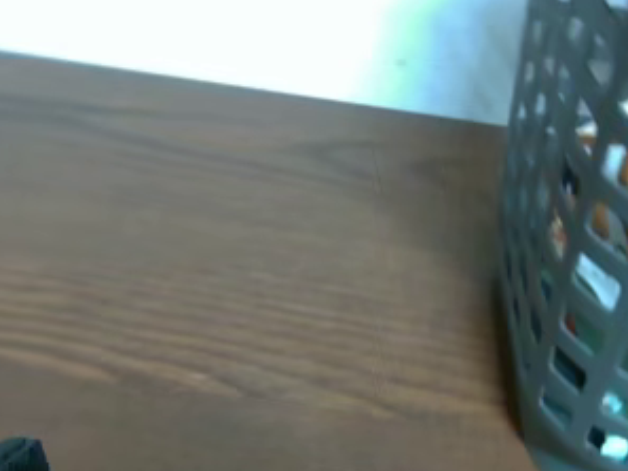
Question: Need depth of point [153, 385] from the camera.
(A) 0.334 meters (B) 0.190 meters
Answer: A

Question: Tell me whether point [206, 98] is closer to the camera than point [246, 332].
(A) No (B) Yes
Answer: A

Question: Please determine how far apart point [569, 277] and point [442, 83] are.
(A) 0.396 meters (B) 0.768 meters
Answer: A

Question: From this vantage point, how far off is point [153, 15]?
(A) 0.424 meters (B) 0.858 meters (C) 0.604 meters
Answer: C

Question: Say the depth of point [182, 93].
(A) 0.308 meters (B) 0.158 meters (C) 0.601 meters
Answer: C

Question: From this vantage point, how far off is point [569, 277]?
(A) 0.245 meters (B) 0.054 meters (C) 0.025 meters (D) 0.115 meters
Answer: A

Question: How far off is point [442, 83] from whoever took this picture?
(A) 0.610 meters (B) 0.926 meters
Answer: A

